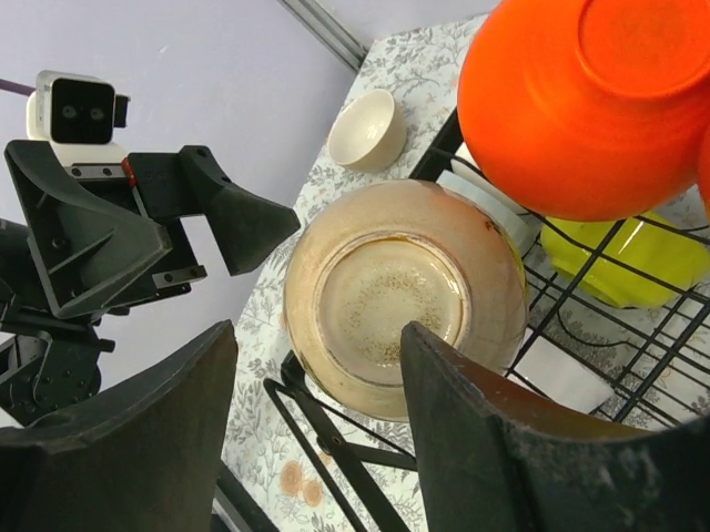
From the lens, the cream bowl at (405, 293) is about 18.1 cm away.
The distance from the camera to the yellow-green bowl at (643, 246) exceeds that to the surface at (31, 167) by 7.8 cm.
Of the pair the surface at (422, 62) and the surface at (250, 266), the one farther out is the surface at (422, 62).
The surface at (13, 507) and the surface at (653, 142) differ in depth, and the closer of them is the surface at (13, 507).
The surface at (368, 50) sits 85.8 cm from the camera.
